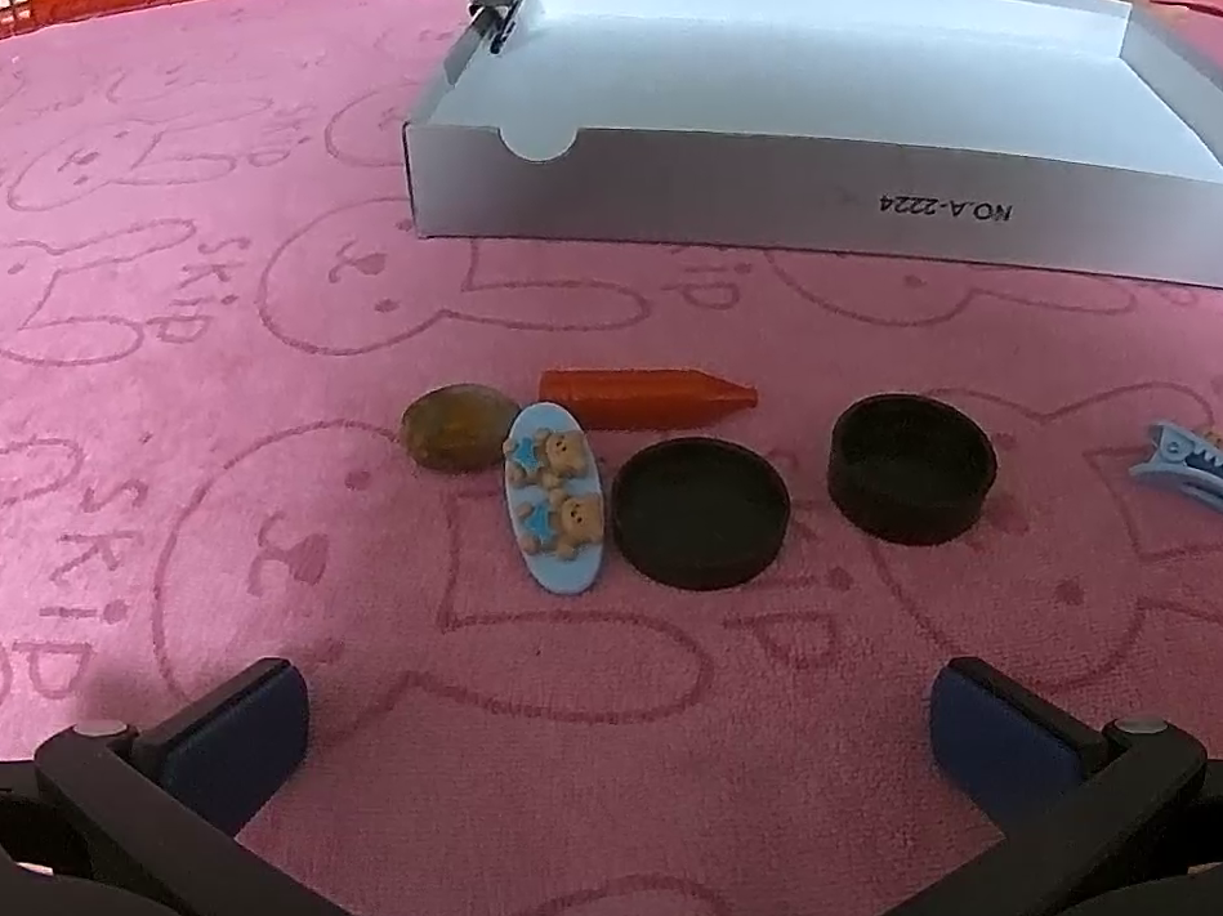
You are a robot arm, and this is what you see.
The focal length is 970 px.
1. If you sort the black round lid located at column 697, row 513 and the blue patterned hair clip by x ascending, which is at index 0, the blue patterned hair clip or the black round lid?
A) the black round lid
B) the blue patterned hair clip
A) the black round lid
2. Which way should the wrist shift in the image, right or left, to go from hovering above the black round lid to hovering above the blue patterned hair clip?
A) left
B) right
B) right
